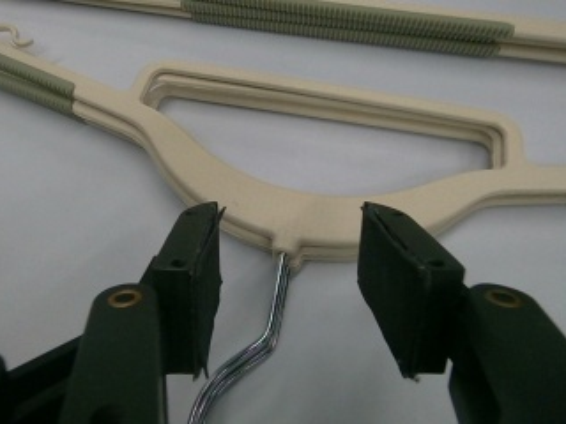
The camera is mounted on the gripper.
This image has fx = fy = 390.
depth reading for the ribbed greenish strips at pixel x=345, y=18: 7 inches
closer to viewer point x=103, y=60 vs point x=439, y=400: point x=439, y=400
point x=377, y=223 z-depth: 4 inches
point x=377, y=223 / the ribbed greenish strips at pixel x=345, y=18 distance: 5 inches
